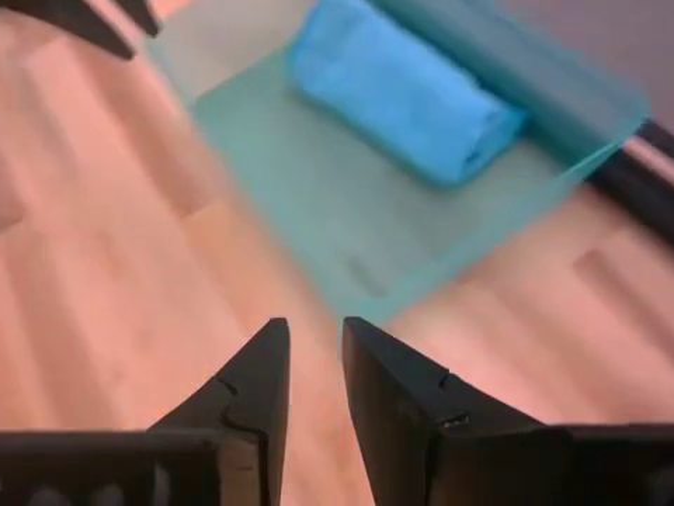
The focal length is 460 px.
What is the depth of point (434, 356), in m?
0.253
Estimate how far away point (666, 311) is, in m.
0.239
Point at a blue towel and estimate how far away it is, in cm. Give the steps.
Pixel: (368, 70)
Edge pixels: (304, 27), (493, 156)
Size in the image = √((493 - 304)² + (156 - 27)²) = 229 px
Physical size ≈ 15.6 cm
Depth = focal length × physical size / size in the image = 460 × 15.6 / 229 = 31.3 cm
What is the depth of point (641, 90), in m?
0.295
